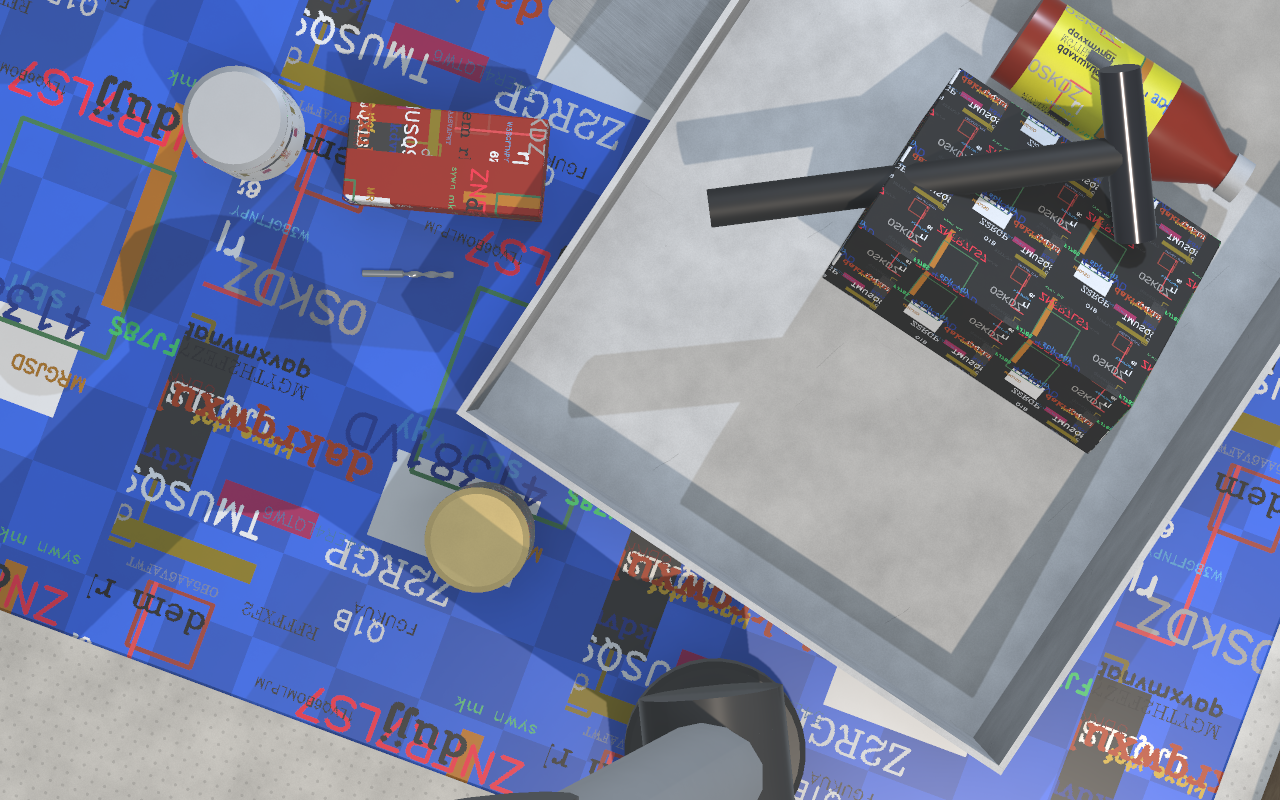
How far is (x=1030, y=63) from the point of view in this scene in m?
2.249

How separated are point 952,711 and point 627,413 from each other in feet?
0.954

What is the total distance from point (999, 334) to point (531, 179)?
1.033 ft

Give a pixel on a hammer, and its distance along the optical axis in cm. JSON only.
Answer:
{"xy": [985, 172], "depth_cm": 220.0}

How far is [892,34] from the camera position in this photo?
2.312m

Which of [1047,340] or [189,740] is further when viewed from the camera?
[189,740]

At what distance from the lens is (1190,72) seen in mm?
2312

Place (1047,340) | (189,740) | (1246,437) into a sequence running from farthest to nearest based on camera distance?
(189,740) > (1246,437) > (1047,340)

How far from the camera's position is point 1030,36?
2246 mm

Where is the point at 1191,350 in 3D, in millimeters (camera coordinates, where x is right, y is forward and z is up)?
(363, 2313, 33)

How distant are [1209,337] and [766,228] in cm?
30.1

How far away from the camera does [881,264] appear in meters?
2.188

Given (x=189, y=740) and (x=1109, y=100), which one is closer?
(x=1109, y=100)

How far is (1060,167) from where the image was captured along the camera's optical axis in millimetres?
2199

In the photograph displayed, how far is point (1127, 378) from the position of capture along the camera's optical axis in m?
2.182

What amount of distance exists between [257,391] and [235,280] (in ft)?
0.245

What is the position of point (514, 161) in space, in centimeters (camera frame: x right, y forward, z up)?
(-8.0, 224.1, 15.2)

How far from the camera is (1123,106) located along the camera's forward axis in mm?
2188
